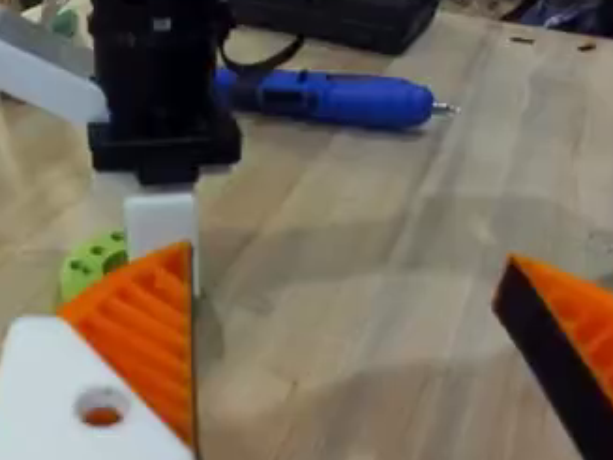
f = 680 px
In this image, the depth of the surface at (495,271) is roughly 49.2cm.
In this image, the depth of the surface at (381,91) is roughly 62.3cm.
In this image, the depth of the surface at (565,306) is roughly 18.5cm.
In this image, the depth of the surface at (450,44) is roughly 86.2cm.
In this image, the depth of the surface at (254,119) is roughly 64.2cm.
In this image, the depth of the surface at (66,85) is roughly 28.0cm.
